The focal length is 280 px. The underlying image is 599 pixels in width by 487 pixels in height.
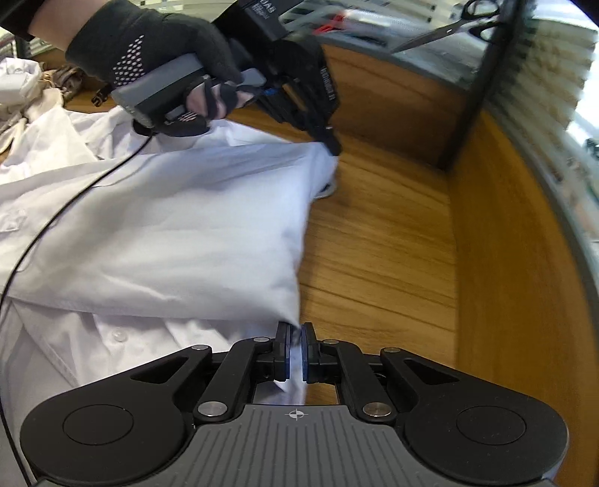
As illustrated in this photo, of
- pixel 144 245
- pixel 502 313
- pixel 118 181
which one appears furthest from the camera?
pixel 118 181

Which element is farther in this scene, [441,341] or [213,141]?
[213,141]

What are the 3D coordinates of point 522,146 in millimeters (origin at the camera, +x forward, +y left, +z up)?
(183, -208, 101)

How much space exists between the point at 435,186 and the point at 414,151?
7.2 cm

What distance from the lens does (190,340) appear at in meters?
0.16

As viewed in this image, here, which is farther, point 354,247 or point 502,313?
point 354,247

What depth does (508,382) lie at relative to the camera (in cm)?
12.2

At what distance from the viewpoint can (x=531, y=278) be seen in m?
0.14

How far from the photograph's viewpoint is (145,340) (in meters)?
0.16

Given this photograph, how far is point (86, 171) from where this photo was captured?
23.1cm

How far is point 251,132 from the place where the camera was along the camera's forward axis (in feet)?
1.04

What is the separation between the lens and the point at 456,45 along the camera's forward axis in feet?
0.78

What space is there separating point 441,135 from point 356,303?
0.28m

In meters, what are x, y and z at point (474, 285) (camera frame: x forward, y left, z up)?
(0.209, -0.154, -0.025)

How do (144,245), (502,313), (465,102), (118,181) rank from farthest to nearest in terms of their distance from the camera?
1. (465,102)
2. (118,181)
3. (144,245)
4. (502,313)

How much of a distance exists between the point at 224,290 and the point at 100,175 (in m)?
0.19

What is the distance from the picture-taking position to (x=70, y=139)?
25.8cm

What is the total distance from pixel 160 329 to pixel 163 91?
0.16 metres

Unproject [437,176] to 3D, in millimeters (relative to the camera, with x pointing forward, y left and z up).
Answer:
(350, -197, 113)

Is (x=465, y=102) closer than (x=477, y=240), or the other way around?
(x=477, y=240)

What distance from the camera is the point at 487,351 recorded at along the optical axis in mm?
157

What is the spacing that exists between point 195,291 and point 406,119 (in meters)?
0.35

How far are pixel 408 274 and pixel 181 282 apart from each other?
7.35 inches
